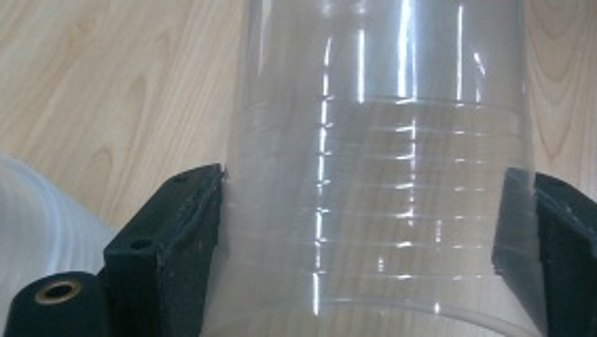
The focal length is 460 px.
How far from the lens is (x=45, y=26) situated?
0.32 m

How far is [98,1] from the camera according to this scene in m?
0.32

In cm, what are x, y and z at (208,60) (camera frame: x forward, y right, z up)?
(27.3, -5.2, 6.3)

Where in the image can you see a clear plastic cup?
(384, 193)

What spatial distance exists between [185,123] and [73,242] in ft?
0.44

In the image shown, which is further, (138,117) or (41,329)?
(138,117)

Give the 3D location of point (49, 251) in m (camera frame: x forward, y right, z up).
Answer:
(0.117, -0.062, -0.021)

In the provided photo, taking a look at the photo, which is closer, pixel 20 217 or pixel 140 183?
pixel 20 217

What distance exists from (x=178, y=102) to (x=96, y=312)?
206mm

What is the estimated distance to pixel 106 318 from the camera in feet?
0.21

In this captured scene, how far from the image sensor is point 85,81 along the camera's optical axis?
11.07 inches

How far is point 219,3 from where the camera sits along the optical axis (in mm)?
297

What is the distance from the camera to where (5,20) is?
0.33 m

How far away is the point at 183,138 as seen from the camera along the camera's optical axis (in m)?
0.24

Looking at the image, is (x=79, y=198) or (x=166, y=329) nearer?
(x=166, y=329)

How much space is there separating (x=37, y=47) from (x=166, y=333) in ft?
0.96

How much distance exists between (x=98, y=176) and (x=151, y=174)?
0.03m

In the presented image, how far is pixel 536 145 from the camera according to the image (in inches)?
8.18
